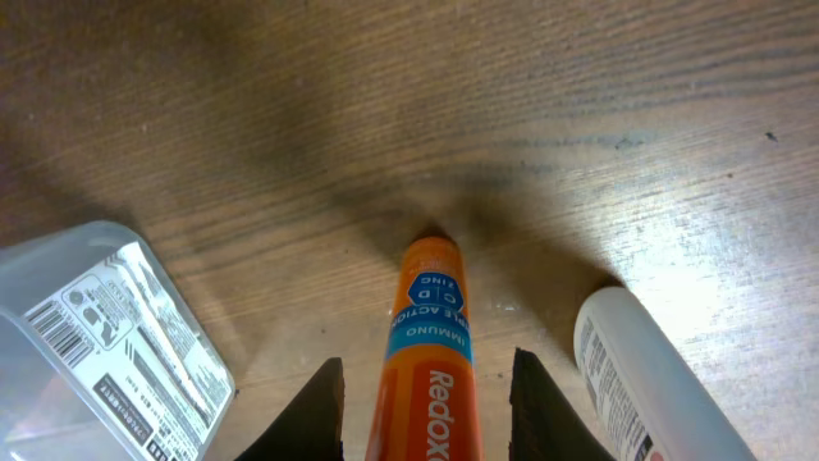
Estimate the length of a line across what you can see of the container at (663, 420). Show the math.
Real span: about 3.5 cm
Opposite edges: (606, 426), (686, 366)
Span in the image = sqrt((686 - 606)^2 + (426 - 366)^2) = 100 px
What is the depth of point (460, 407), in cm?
10.6
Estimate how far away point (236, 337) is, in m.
0.211
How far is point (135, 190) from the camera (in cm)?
18.0
